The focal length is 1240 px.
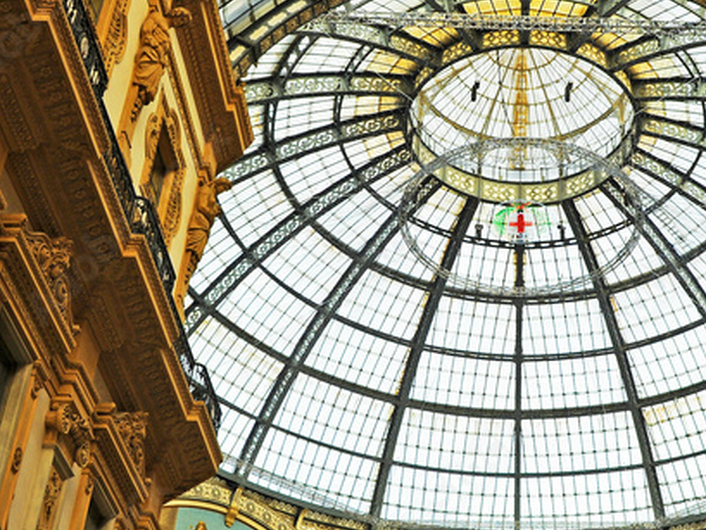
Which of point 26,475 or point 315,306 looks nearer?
point 26,475

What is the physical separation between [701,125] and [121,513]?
1002 inches

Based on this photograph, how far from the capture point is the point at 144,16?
2135 centimetres

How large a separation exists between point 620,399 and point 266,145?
55.5 feet

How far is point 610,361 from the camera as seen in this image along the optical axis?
4629 centimetres

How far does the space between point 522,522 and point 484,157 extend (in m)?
14.7

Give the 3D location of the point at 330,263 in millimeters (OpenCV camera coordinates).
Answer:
(-758, -53, 44959)

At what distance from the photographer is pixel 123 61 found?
20.3 meters

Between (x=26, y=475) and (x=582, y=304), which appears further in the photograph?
(x=582, y=304)

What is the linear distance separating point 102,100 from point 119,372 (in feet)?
15.3

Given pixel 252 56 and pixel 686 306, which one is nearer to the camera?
pixel 252 56

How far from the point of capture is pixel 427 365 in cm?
4716

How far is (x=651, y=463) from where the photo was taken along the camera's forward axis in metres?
45.6

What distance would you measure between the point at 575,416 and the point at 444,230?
29.6 ft

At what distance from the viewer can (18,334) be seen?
56.0 ft

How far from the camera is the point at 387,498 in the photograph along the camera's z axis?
1845 inches

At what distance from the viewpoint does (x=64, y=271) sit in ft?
58.3

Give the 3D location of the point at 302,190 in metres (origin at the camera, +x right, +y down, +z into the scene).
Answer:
(-1.67, -2.56, 43.33)

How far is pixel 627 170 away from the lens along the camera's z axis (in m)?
41.9

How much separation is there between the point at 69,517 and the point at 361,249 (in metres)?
26.7

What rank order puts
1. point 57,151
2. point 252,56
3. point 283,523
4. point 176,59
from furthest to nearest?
1. point 283,523
2. point 252,56
3. point 176,59
4. point 57,151

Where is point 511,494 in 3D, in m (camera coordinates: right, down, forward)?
(6.20, 8.98, 47.77)

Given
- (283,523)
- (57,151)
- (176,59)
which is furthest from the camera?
(283,523)
